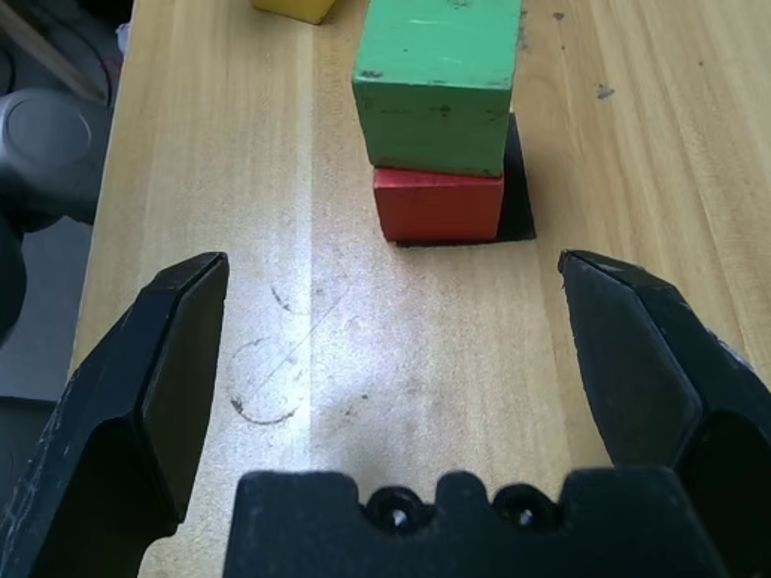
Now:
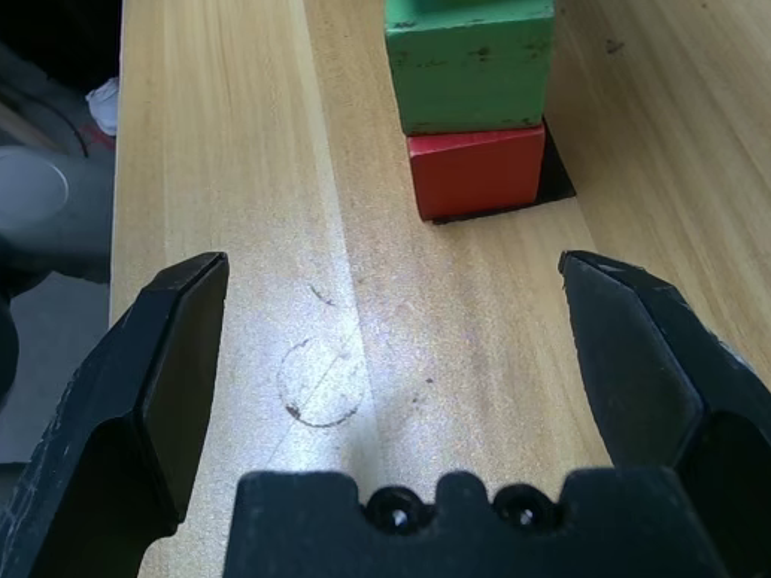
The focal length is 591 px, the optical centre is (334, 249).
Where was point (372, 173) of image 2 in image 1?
[348, 186]
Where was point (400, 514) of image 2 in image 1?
on the gripper
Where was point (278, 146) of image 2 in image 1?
[264, 144]
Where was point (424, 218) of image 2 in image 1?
[388, 239]
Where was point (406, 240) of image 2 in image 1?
[368, 258]
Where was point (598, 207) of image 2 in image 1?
[554, 252]
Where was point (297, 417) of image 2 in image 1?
[239, 411]
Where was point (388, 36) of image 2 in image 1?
[355, 82]
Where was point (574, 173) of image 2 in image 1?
[539, 216]
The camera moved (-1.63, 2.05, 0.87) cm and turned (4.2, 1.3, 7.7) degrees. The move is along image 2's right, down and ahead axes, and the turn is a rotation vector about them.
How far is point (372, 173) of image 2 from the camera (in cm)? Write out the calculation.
Same point in image 1: (348, 186)
Lens distortion: small
Corrected for the turn = (348, 186) rotated by (-4.2, -1.3, -7.7) degrees = (329, 229)
Disparity in y = 229 - 173 = 56 px
Pixels from centre = 229 - 249 = -20 px
Depth = (focal length * move down - pixels from centre * move ahead) / disparity = (591 * 2.05 - (-20) * 0.87) / 56 = (1211.55 - (-17.4)) / 56 = 1228.95 / 56 = 21.9 cm
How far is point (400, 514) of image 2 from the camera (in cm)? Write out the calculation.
Same point in image 1: it moves with the camera, so can't triangulate
Estimated depth ≈ 6.3 cm
